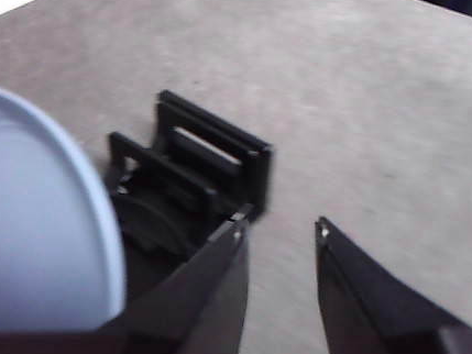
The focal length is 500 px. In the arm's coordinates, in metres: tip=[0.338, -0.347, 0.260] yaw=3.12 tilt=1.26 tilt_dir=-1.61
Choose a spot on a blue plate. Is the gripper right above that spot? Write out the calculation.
Blue plate: pixel (15, 216)
Where the gripper would land: below the picture
Error right in the picture ≈ -0.147 m
Error up in the picture ≈ 0.111 m
Picture right, in the arm's axes = (cos(yaw), sin(yaw)) = (cos(3.12), sin(3.12)) = (-1.000, 0.022)
Picture up, in the arm's axes = (-sin(yaw), cos(yaw)) = (-0.022, -1.000)
Move = error right × picture right + error up × picture up = -0.147 × (-1.000, 0.022) + 0.111 × (-0.022, -1.000) = (0.145, -0.114) m
New position = tip + move = (0.338, -0.347) + (0.145, -0.114) = (0.483, -0.461) m
Length of the move = √(0.145² + (-0.114)²) = 0.184 m
Lined up (within 0.02 m)? 0.184 ≥ 0.02, so no
